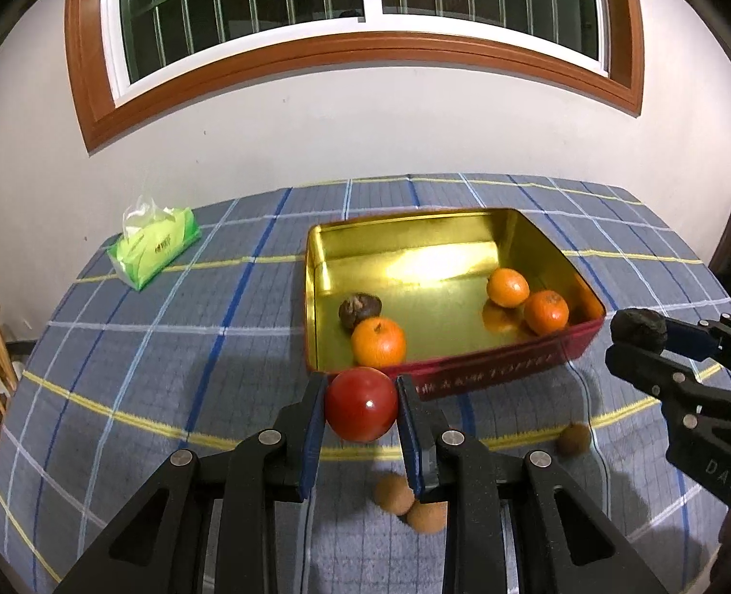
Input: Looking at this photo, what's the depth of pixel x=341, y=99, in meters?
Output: 0.501 metres.
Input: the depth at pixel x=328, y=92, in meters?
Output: 0.489 metres.
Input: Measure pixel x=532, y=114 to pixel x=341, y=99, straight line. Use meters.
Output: 0.440 metres.
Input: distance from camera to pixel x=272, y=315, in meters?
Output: 0.271 metres.
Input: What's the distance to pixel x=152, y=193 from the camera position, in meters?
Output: 0.574 metres.
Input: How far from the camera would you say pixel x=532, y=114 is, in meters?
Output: 0.514 metres.
